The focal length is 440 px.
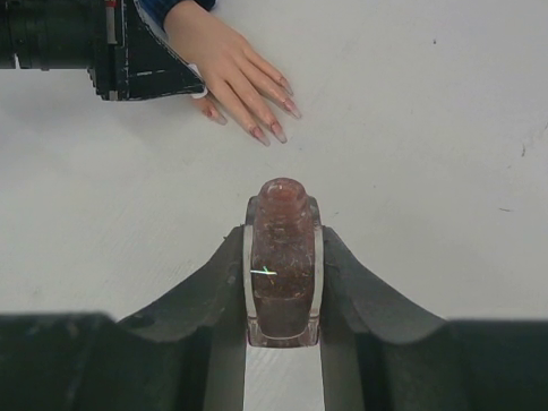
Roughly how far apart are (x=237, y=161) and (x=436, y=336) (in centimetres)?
42.4

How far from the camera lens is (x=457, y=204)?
41.8 centimetres

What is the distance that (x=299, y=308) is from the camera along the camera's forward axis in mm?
116

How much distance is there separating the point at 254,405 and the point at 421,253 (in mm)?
199

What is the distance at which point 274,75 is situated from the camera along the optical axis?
1.516ft

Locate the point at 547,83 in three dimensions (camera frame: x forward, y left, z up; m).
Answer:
(0.453, -0.292, 0.130)

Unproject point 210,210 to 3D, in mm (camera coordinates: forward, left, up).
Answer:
(439, 63, -4)

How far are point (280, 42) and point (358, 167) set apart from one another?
7.00 inches

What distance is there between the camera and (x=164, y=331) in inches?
2.71

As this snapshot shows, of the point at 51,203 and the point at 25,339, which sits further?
the point at 51,203

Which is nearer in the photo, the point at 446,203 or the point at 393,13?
the point at 446,203

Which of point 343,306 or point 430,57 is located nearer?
point 343,306

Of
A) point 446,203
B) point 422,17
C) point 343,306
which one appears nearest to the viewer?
point 343,306

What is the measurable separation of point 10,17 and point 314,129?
10.97 inches

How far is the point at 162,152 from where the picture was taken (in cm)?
46.5

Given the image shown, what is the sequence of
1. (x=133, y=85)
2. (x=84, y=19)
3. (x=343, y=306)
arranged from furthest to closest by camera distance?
(x=133, y=85) → (x=84, y=19) → (x=343, y=306)

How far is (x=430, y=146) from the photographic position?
44.1 cm

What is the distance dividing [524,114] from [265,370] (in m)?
0.361

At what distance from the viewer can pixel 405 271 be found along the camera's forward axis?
40.2cm

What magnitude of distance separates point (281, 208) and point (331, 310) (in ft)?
0.112

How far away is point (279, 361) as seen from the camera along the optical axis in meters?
0.387

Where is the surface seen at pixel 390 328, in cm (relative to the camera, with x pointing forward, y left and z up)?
(7.0, -1.8, -2.0)

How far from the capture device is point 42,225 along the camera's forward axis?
0.450m
